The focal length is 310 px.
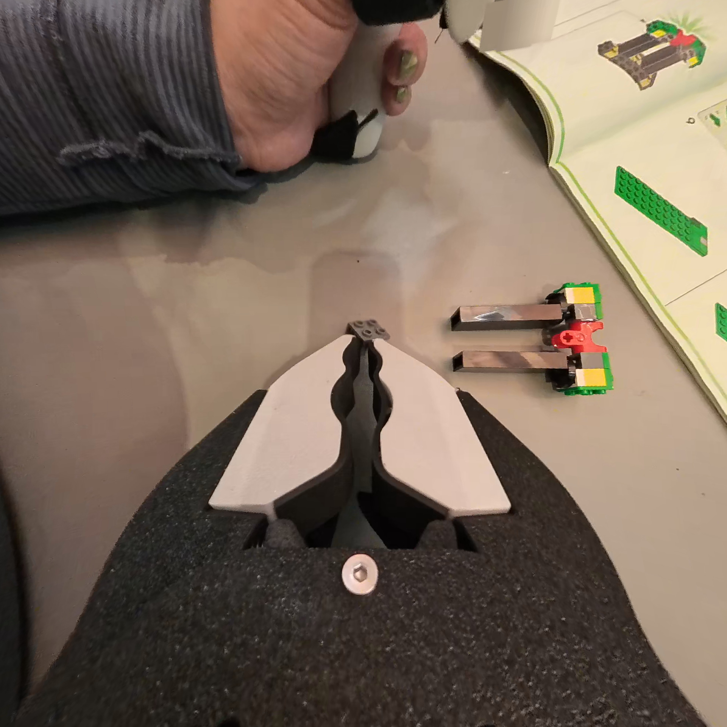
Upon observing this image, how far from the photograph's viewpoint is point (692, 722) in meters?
0.039

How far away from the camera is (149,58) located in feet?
0.340

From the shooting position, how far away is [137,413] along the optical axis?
0.145 m

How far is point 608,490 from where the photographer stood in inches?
5.95

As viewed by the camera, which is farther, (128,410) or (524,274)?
(524,274)

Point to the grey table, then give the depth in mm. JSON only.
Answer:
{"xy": [157, 354], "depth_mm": 150}

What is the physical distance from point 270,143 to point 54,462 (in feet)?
0.573

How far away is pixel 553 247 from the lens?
172 mm

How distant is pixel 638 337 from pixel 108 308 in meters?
0.278

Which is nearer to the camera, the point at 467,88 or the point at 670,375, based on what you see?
the point at 670,375

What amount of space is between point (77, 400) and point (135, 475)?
0.046m

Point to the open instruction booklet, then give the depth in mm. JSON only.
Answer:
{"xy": [629, 157], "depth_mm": 181}

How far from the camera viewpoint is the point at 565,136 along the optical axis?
0.561ft

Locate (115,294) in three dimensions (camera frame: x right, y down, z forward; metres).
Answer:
(-0.125, -0.035, 0.154)

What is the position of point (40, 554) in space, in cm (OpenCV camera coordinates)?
(-14.1, 8.4, 13.3)

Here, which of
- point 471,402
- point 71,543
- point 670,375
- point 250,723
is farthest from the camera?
point 670,375

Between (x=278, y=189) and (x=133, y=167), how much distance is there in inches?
2.59

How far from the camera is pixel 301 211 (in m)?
0.167

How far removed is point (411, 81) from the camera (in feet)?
0.426
